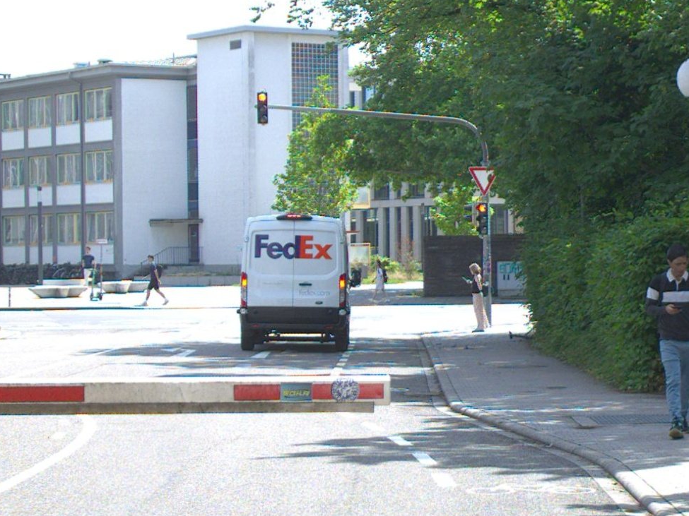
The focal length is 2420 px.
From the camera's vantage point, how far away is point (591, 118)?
3348 cm

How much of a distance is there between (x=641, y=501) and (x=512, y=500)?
33.6 inches

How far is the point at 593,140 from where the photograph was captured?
35.2 m

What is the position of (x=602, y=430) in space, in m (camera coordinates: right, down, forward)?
(2.37, 1.58, 22.12)

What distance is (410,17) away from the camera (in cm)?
4624

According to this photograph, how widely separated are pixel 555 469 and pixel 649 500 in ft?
8.06

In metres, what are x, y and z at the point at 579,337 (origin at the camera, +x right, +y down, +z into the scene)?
(3.99, 1.33, 40.98)

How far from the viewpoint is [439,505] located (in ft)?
51.9

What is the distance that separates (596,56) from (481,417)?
12981 mm

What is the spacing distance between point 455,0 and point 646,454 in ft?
85.5

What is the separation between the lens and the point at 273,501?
16004 millimetres

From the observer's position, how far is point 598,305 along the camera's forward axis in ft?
116

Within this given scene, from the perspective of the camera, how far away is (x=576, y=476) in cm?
1794

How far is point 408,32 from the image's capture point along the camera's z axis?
4710cm

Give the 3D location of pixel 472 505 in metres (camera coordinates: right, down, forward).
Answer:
(0.84, 1.62, 15.84)

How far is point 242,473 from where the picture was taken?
18153mm
